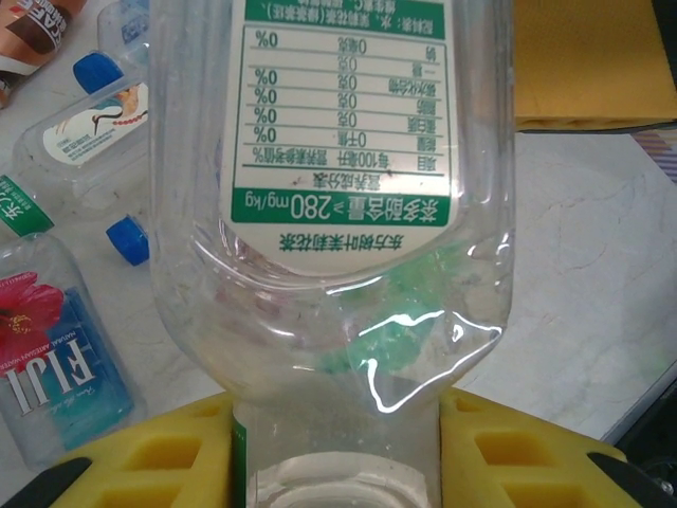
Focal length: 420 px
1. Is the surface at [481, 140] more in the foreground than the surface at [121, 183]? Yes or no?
yes
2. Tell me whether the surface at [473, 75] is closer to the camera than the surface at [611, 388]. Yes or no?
yes
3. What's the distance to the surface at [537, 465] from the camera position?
6.6 centimetres
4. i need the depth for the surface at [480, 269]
6.9 centimetres
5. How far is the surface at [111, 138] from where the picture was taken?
25.8 centimetres
